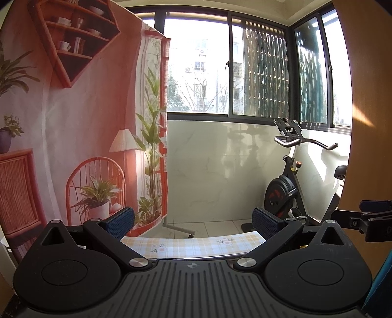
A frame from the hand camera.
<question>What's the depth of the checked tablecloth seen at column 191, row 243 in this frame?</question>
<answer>Relative to the camera, the checked tablecloth seen at column 191, row 243 sits at a depth of 0.70 m.</answer>
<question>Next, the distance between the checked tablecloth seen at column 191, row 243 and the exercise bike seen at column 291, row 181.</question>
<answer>The distance of the checked tablecloth seen at column 191, row 243 from the exercise bike seen at column 291, row 181 is about 1.01 m.</answer>
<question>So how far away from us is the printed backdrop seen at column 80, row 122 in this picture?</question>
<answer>The camera's distance to the printed backdrop seen at column 80, row 122 comes out to 0.70 m.</answer>
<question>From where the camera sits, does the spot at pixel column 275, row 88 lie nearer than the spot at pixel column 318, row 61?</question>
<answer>No.</answer>
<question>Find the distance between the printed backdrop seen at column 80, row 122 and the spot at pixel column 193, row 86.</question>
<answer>The straight-line distance between the printed backdrop seen at column 80, row 122 and the spot at pixel column 193, row 86 is 1.18 m.</answer>
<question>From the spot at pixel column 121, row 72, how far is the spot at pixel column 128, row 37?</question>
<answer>A string stretched from the spot at pixel column 121, row 72 to the spot at pixel column 128, row 37 would measure 0.24 m.</answer>
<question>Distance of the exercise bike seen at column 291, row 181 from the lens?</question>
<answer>The estimated depth of the exercise bike seen at column 291, row 181 from the camera is 1.30 m.</answer>
